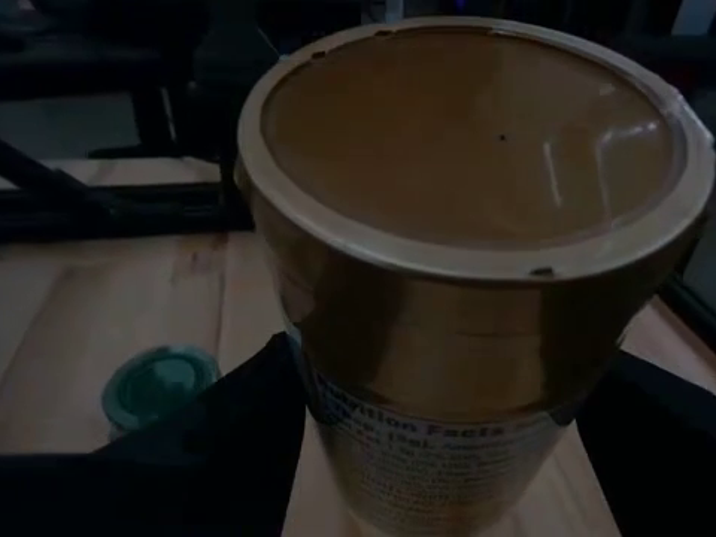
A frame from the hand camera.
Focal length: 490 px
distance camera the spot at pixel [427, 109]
The spot at pixel [427, 109] sits about 7.7 cm away.
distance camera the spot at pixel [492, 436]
The spot at pixel [492, 436] sits about 6.4 cm away.
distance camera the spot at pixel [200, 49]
The spot at pixel [200, 49] sits about 40.5 cm away.
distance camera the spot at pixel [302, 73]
The spot at pixel [302, 73] sits about 7.1 cm away.
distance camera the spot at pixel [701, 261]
The spot at pixel [701, 261] sits about 196.0 cm away.
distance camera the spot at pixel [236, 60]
The spot at pixel [236, 60] sits about 40.5 cm away.
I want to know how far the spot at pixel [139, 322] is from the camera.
38.8 cm, roughly.
